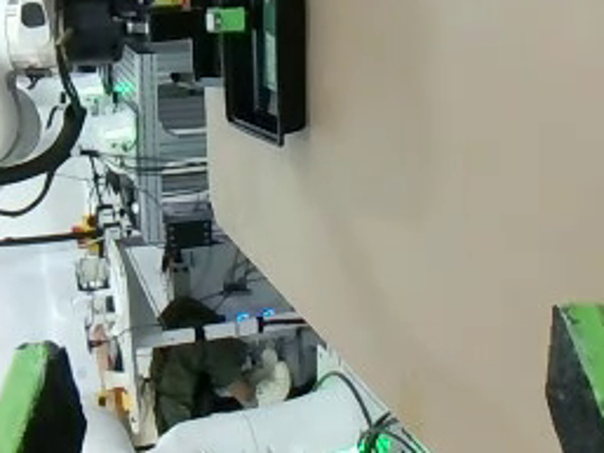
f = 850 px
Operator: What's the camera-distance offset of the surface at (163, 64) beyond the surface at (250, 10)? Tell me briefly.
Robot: By about 1.68 m.
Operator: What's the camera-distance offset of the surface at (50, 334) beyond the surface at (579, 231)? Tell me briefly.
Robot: By about 2.30 m.
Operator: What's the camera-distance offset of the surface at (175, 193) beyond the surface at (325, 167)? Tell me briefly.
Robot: By about 2.11 m.
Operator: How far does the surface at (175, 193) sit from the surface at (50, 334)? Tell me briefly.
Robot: It comes to 0.63 m.
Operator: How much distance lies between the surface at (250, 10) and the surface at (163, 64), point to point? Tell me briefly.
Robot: roughly 1.74 m
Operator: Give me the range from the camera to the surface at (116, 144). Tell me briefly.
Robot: It's about 2.58 m away.
